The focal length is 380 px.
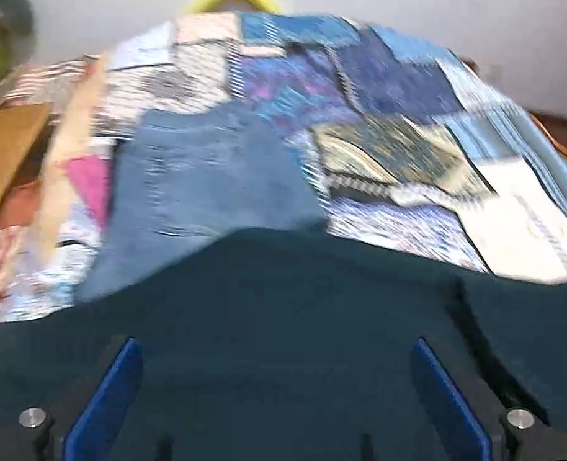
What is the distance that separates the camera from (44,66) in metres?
0.824

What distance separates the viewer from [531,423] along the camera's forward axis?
0.214 feet

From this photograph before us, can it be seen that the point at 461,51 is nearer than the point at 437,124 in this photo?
No

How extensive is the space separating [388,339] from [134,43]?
72.9 cm

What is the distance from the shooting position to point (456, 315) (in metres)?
0.242

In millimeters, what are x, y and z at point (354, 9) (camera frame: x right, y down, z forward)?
(297, -912, 1369)

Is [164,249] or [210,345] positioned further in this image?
[164,249]

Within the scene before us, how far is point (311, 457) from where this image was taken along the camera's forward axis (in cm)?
16.6

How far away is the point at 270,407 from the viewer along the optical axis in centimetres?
18.8

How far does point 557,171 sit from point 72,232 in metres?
0.671

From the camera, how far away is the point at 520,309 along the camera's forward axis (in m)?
0.245

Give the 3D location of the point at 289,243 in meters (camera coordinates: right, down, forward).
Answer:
(0.004, 0.010, 0.282)

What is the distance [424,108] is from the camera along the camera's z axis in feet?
1.991

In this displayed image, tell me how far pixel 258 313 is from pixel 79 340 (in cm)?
13.4

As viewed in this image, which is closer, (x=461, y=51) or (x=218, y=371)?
(x=218, y=371)

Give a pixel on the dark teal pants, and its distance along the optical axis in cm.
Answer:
(292, 334), 22.6 cm

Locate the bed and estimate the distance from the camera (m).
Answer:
[522,235], 0.374 m

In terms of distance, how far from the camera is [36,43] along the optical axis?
1.254 m

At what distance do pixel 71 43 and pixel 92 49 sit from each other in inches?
4.27
